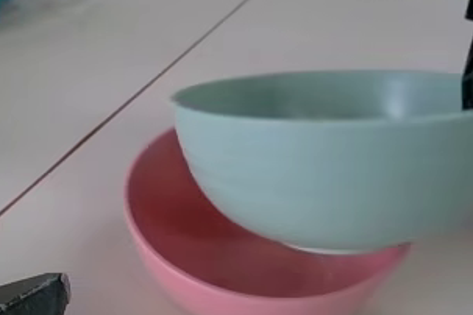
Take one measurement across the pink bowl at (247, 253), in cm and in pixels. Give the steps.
Real span ≈ 10.2 cm
Endpoints: (127, 195), (358, 307)
Apparent span = sqrt((358 - 127)^2 + (307 - 195)^2) = 257 px
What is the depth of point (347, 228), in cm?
19.1
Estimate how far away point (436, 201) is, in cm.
18.7
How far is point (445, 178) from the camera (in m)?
0.182
